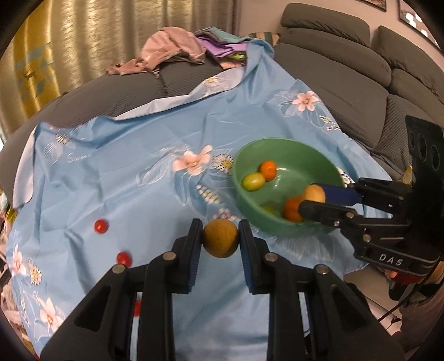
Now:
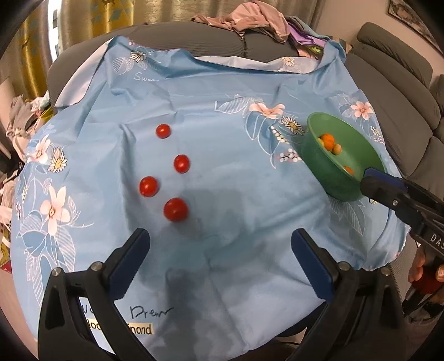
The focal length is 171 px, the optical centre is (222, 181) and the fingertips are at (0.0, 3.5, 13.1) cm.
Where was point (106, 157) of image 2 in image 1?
[67, 265]
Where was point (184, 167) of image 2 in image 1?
[126, 264]
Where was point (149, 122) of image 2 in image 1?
[87, 220]
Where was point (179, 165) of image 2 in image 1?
[122, 263]
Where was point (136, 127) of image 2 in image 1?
[79, 228]
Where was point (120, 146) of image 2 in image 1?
[71, 257]
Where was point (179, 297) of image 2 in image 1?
out of view
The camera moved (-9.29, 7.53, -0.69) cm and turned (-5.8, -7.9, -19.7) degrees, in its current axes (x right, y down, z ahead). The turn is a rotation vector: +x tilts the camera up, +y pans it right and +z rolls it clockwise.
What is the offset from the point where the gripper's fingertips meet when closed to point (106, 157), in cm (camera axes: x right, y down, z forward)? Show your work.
Match in image 1: (67, 265)
Lens distortion: too large to triangulate
Depth ≈ 23.5 cm
Right of the camera ≈ -19.4 cm
Down from the camera ≈ -4.1 cm
Offset = (right, down, depth) − fingertips = (-19.4, -4.1, 23.5) − (0.0, 3.5, 13.1) = (-19.4, -7.6, 10.4) cm
Between the fingers? no
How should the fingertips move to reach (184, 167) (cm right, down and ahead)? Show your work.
Match in image 1: (126, 264)
Lens distortion: too large to triangulate
Depth ≈ 25.0 cm
Right of the camera ≈ -5.7 cm
Down from the camera ≈ -2.2 cm
Offset = (right, down, depth) − fingertips = (-5.7, -2.2, 25.0) − (0.0, 3.5, 13.1) = (-5.7, -5.7, 11.9) cm
Between the fingers? no
